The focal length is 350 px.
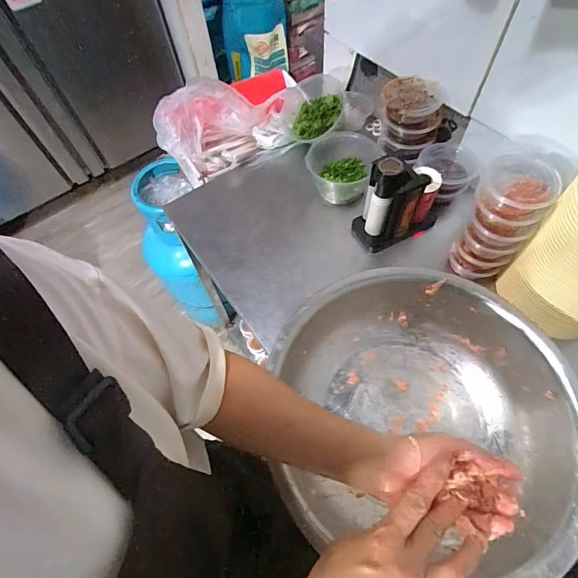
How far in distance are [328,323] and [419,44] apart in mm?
562

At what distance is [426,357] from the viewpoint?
55.5cm

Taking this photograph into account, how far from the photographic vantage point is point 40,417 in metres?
0.186

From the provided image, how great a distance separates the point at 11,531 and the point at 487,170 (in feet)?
2.465

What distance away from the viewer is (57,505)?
0.603 feet

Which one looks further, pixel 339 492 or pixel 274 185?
pixel 274 185

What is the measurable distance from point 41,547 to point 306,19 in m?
2.100

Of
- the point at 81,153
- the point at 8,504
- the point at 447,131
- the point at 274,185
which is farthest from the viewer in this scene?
the point at 81,153

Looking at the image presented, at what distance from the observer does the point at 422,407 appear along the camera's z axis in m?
0.522

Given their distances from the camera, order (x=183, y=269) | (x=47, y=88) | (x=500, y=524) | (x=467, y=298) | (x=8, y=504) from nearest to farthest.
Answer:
(x=8, y=504)
(x=500, y=524)
(x=467, y=298)
(x=183, y=269)
(x=47, y=88)

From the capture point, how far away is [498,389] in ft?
1.655

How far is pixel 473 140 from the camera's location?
64.6 centimetres

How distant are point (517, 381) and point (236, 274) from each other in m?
0.471

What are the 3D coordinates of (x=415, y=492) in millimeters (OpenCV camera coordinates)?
(103, 165, 289)

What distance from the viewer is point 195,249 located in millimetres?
694

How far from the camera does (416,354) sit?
21.97 inches

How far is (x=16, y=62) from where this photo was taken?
1.281 meters

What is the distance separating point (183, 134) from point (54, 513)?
2.541 feet

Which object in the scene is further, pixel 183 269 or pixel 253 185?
pixel 183 269

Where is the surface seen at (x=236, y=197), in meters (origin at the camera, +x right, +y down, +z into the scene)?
(-0.115, -0.198, 0.772)

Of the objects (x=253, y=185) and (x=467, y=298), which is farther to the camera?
(x=253, y=185)

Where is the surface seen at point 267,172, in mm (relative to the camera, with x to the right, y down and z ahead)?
(-48, -262, 798)

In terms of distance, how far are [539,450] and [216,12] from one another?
1730mm
